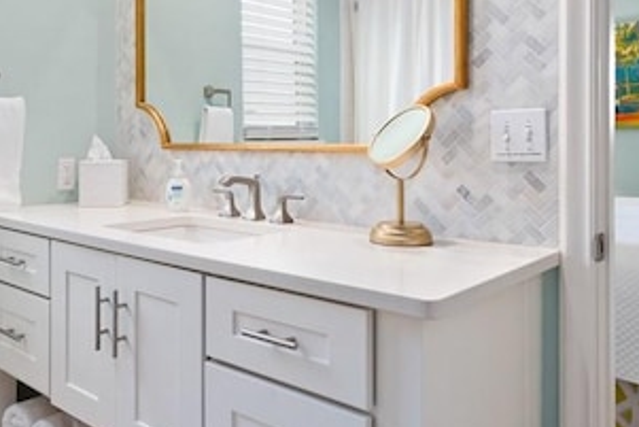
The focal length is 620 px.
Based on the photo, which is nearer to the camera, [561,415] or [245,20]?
[561,415]

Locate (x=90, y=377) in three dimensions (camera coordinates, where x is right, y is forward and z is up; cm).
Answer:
(-60, 157, -42)

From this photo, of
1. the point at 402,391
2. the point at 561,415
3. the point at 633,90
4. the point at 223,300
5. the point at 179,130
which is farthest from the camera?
the point at 633,90

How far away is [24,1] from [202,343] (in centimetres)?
147

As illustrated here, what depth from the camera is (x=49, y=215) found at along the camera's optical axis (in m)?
1.84

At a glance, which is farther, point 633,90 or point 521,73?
point 633,90

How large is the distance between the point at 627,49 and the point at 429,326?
189 inches

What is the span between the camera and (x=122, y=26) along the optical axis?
2.30m

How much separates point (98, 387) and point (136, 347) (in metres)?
0.21

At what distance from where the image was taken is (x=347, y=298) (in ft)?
3.46

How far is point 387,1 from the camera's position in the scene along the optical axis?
1.64m

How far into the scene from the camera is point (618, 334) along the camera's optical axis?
2409 millimetres

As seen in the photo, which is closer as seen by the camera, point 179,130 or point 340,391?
point 340,391

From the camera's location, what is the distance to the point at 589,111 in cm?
136

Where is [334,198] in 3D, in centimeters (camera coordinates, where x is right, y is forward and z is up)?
(3, 179, 5)

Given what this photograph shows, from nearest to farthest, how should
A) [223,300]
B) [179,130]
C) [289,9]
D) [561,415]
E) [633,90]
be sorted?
[223,300]
[561,415]
[289,9]
[179,130]
[633,90]

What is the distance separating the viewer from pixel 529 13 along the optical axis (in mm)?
1423

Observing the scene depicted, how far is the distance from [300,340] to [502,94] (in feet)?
2.48

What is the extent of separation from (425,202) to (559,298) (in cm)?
36

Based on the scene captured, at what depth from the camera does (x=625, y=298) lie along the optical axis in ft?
7.89

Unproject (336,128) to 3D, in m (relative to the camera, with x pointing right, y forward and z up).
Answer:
(0.04, 1.75, 0.25)

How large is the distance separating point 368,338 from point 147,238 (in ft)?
2.07

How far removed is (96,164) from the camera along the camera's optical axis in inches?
81.2
